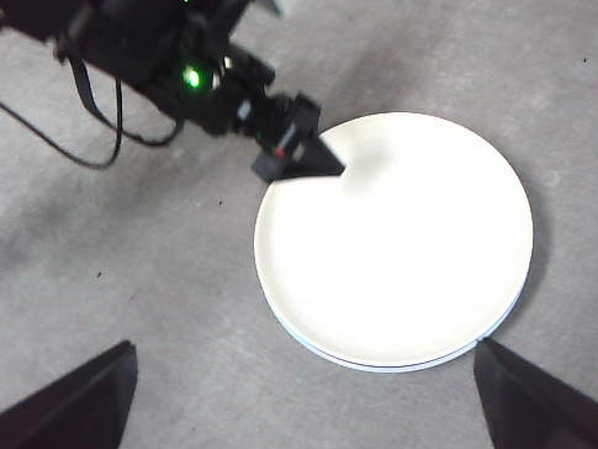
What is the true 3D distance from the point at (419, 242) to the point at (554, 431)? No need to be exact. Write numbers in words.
Thirty-four centimetres.
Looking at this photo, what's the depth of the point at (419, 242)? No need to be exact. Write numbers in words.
Forty-two centimetres.
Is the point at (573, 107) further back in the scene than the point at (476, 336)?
Yes.
